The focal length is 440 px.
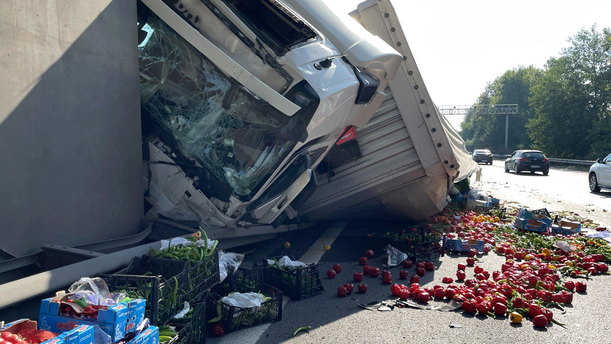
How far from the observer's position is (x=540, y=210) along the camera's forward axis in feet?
27.2

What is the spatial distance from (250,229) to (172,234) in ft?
3.86

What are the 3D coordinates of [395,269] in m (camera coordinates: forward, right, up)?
(5.82, 1.19, -1.27)

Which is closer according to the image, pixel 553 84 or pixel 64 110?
pixel 64 110

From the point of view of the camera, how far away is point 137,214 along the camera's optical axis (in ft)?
16.0

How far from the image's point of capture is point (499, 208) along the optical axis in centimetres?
1104

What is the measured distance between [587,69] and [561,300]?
162 feet

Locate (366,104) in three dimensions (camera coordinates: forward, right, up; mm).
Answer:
(5508, 755, 838)

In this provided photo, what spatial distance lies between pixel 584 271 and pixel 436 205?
8.61 feet

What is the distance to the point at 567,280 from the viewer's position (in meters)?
5.27

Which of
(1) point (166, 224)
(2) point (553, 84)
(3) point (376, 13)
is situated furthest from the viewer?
(2) point (553, 84)

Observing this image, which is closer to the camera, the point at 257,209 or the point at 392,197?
the point at 257,209

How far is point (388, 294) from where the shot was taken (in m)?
4.78

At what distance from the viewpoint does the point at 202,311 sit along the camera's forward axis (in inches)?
132

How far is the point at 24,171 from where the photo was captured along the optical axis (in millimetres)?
3492

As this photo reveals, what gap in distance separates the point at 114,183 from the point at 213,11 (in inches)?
81.3

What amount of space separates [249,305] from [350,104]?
264 centimetres

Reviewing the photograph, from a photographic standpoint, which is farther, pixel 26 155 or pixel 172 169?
pixel 172 169

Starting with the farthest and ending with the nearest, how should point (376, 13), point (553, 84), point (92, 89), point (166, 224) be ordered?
point (553, 84)
point (376, 13)
point (166, 224)
point (92, 89)

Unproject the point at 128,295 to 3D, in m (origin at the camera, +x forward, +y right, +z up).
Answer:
(2.70, -1.08, -0.75)

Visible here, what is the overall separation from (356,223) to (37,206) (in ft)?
21.4

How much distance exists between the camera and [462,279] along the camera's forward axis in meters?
5.17

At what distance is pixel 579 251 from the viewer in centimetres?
638
